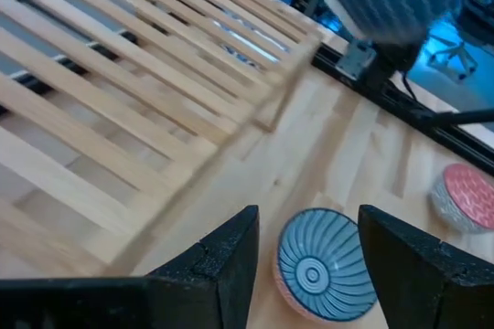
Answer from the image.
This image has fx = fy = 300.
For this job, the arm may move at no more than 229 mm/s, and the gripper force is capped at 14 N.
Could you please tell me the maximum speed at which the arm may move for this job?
229 mm/s

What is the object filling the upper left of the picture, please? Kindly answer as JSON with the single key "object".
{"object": "slatted rack"}

Tell me the along-axis distance from the gripper's tips to the grey-blue bowl at (321,273). I need it in cm.
18.6 cm

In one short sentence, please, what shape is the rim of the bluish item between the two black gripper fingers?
Its rim is round.

by how far is the grey-blue bowl at (321,273) above or below the gripper axis in the wrist cam image
I need it in cm.
17.9 cm down

In which direction and by how much should the end effector translate sideways to align with the grey-blue bowl at (321,273) (cm)?
3.5 cm to the right

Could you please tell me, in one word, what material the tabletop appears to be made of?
Wood

